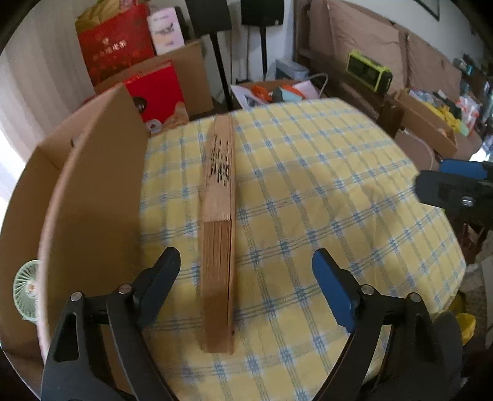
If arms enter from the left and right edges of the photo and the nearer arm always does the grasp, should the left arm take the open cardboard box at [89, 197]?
yes
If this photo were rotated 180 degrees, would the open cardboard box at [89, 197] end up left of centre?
no
